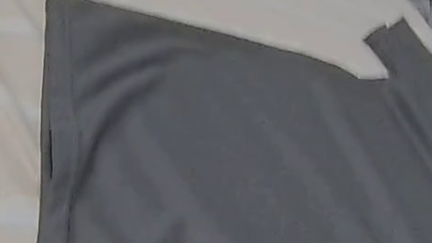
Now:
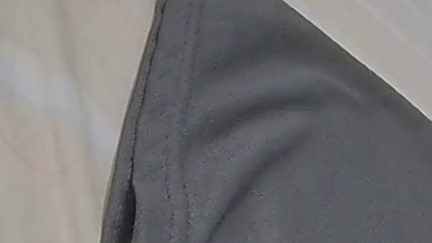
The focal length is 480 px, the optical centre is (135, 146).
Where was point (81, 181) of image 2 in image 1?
[25, 133]
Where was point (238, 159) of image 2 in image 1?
[109, 102]
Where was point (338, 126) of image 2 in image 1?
[181, 68]
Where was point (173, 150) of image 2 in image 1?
[68, 106]
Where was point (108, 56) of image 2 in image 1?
[24, 74]
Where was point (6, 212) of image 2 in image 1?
out of view
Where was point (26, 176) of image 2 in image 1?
out of view
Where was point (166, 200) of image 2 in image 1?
[68, 128]
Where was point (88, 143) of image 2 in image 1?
[24, 116]
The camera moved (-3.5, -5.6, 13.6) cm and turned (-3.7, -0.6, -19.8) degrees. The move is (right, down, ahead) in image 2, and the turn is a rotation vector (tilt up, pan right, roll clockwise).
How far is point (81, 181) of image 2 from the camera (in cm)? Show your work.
Match in image 1: (25, 133)
Lens distortion: small
Corrected for the turn = (25, 133) rotated by (3.7, 0.6, 19.8) degrees = (46, 67)
Shift in y = 67 − 181 = -114 px
Pixels from centre = 67 − 146 = -79 px
Depth = (focal length × move down − pixels from centre × move ahead) ÷ shift = (480 × (-5.6) − (-79) × 13.6) ÷ (-114) = (-2688 − (-1074.4)) ÷ (-114) = -1613.6 ÷ (-114) = 14.2 cm
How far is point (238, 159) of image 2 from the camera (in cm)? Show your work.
Match in image 1: (109, 102)
Lens distortion: small
Corrected for the turn = (109, 102) rotated by (3.7, 0.6, 19.8) degrees = (136, 66)
Shift in x = 136 − 238 = -102 px
Pixels from centre = 136 − 135 = 1 px
Depth = (focal length × move right − pixels from centre × move ahead) ÷ shift = (480 × (-3.5) − 1 × 13.6) ÷ (-102) = (-1680 − 13.6) ÷ (-102) = -1693.6 ÷ (-102) = 16.6 cm
